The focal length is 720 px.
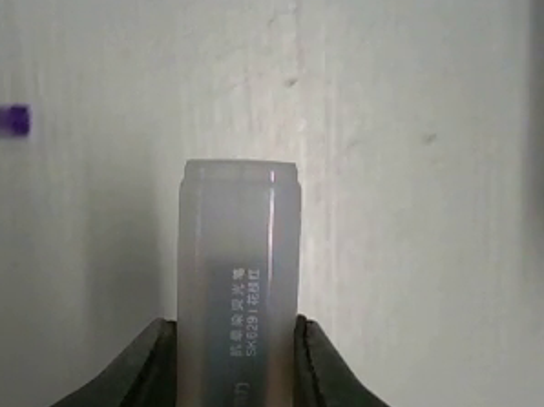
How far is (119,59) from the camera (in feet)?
0.784

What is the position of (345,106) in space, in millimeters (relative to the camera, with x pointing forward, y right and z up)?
(252, 26, 33)

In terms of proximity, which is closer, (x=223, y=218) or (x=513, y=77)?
(x=223, y=218)

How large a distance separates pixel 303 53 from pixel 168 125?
52 mm

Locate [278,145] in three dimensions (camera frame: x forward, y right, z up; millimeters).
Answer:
(248, 2, 20)

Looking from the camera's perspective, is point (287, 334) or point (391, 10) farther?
point (391, 10)

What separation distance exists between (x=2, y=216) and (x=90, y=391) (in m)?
0.145

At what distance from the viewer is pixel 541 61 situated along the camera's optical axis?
26.5 cm

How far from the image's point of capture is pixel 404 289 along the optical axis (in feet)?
0.835

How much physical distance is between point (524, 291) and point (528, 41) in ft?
0.299

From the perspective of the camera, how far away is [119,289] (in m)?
0.237

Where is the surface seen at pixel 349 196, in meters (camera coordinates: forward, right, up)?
(0.252, 0.027, 0.002)

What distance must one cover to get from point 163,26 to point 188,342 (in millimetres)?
135

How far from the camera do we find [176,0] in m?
0.243

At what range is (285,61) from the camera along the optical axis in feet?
0.816

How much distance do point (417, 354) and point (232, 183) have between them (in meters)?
0.138

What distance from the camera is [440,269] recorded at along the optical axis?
0.257 metres

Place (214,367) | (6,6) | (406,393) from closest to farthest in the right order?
(214,367) → (6,6) → (406,393)

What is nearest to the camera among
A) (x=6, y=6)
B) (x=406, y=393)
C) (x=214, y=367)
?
(x=214, y=367)

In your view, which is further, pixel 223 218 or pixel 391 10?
pixel 391 10

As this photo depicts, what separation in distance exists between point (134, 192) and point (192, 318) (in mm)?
106

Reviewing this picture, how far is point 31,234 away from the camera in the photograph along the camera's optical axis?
23.3cm

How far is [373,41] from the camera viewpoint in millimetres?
254
